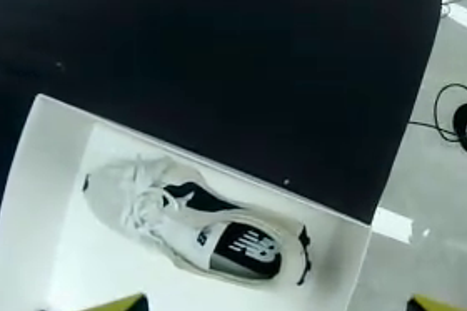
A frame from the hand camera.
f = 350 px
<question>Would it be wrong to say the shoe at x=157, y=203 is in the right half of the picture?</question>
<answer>Yes</answer>
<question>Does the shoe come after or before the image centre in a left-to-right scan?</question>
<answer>Before</answer>
